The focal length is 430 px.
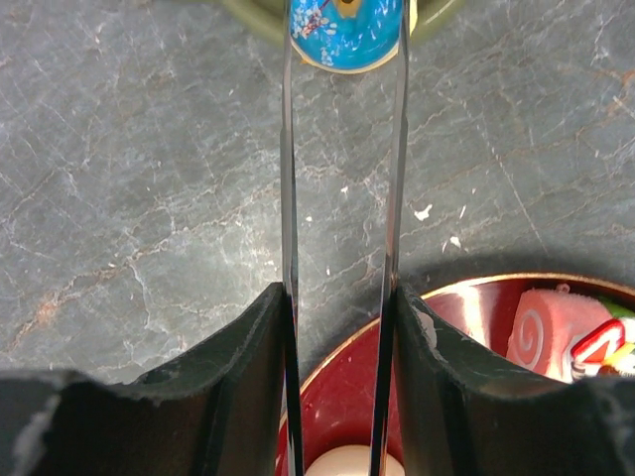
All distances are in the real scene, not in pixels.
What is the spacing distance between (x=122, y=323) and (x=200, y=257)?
0.064 metres

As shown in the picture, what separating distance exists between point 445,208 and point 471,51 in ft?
0.282

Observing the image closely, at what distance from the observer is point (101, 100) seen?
245mm

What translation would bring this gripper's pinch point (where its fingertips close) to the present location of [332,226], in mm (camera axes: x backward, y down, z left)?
(-97, -26, -1)

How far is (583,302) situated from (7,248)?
0.324m

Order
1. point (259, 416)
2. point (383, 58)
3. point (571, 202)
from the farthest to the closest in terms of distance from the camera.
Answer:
point (571, 202), point (383, 58), point (259, 416)

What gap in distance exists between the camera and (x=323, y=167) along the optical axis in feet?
0.792

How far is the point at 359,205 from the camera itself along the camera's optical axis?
24.3cm

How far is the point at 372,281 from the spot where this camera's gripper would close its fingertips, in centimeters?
10.4

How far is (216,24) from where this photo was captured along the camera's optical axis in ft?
0.761

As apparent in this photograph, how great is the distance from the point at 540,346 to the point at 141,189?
0.232m

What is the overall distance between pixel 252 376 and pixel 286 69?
0.605ft

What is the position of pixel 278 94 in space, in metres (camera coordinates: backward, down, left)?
(-0.237, -0.078, 0.021)

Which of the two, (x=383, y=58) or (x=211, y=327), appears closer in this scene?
(x=383, y=58)

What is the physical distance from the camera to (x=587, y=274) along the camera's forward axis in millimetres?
239

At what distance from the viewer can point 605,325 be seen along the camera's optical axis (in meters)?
0.181

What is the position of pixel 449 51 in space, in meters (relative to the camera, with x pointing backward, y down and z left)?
(-0.227, -0.101, -0.072)

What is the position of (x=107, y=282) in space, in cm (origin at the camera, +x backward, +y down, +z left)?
(-26.1, 2.6, 12.3)

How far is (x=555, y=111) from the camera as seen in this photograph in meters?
0.227

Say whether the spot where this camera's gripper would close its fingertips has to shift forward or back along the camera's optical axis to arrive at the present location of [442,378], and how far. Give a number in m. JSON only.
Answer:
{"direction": "back", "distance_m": 0.079}

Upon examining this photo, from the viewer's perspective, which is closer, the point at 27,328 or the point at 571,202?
the point at 571,202

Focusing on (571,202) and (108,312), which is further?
(108,312)

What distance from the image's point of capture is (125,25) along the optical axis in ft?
0.779

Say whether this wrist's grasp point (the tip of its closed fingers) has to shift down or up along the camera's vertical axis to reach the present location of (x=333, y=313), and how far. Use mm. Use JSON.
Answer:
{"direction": "down", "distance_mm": 26}

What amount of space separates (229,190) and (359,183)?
74 millimetres

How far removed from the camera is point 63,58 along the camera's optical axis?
0.243 m

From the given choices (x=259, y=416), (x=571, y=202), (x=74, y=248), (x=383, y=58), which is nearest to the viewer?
(x=259, y=416)
